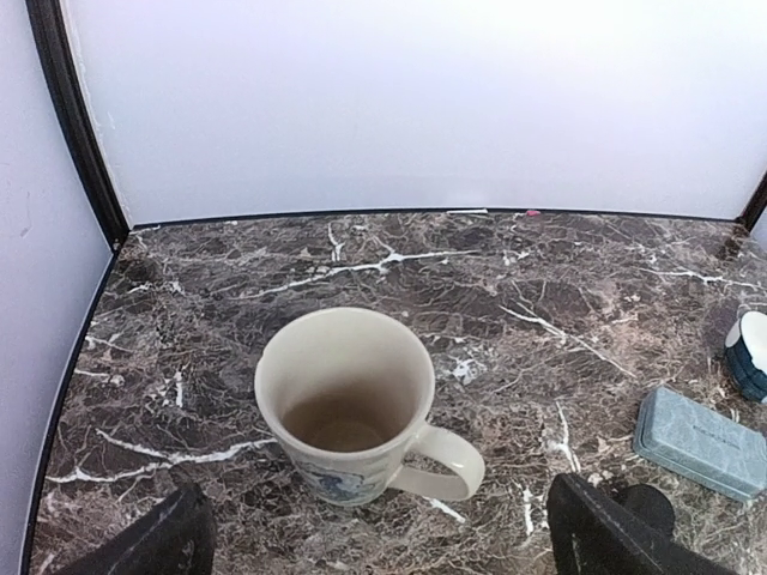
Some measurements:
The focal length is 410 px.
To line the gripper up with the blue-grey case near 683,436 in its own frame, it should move 28 centimetres right and 15 centimetres down.
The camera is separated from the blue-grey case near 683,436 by 28 centimetres.
